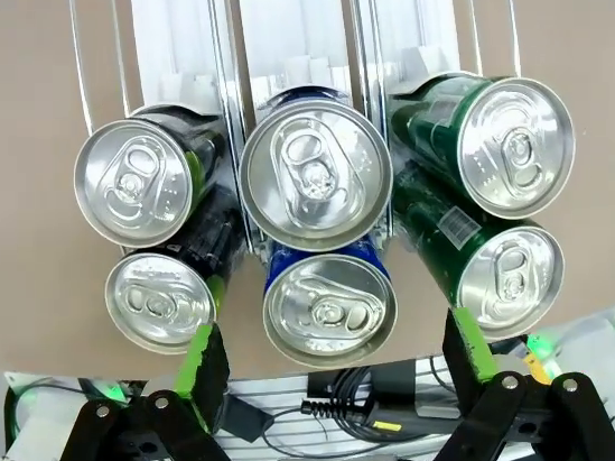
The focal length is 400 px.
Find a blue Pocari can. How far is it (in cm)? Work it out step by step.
Position in the image: (329, 303)
Opposite edges: (263, 307), (395, 299)
Size in the image = √((395 - 263)² + (307 - 299)²) = 132 px
Real size ≈ 5.1 cm
Distance = focal length × real size / size in the image = 400 × 5.1 / 132 = 15.5 cm
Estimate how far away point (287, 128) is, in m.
0.128
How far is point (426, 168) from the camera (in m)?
0.227
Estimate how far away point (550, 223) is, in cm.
29.7
